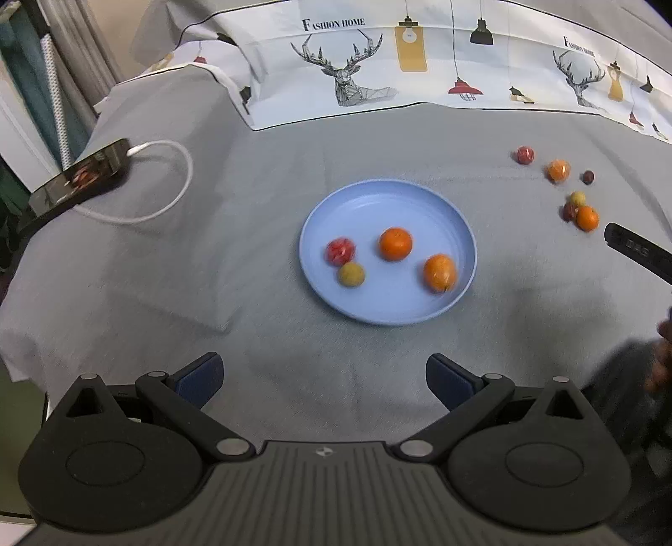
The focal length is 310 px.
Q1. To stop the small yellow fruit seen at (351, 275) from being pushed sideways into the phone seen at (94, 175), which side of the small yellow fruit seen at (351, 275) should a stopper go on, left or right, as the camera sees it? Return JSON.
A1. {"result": "left"}

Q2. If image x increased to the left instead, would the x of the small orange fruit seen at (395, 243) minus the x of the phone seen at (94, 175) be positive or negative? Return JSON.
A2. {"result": "negative"}

